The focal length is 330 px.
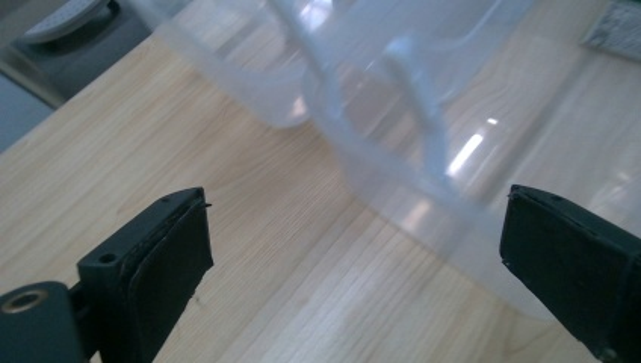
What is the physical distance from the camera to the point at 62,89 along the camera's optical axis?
1.334m

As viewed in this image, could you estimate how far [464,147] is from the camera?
24.8 centimetres

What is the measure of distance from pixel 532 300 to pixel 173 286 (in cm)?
21.0

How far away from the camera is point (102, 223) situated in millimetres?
286

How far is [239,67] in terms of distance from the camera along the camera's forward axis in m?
0.339

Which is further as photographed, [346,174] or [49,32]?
[49,32]

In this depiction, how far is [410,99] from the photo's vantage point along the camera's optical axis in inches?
10.95

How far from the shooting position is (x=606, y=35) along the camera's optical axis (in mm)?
250

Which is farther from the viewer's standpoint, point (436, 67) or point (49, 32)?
point (49, 32)

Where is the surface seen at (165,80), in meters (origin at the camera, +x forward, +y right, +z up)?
(0.354, -0.168, 0.109)

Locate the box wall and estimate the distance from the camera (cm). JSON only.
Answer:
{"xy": [393, 152], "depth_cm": 25.9}

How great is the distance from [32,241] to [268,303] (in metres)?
0.232

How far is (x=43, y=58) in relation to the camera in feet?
4.476

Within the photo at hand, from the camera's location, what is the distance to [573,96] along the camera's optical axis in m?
0.249

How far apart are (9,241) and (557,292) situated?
40.4cm

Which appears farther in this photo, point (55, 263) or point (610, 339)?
point (55, 263)

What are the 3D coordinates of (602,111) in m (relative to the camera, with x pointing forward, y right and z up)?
(0.238, 0.206, 0.052)

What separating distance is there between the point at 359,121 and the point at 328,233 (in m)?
0.100
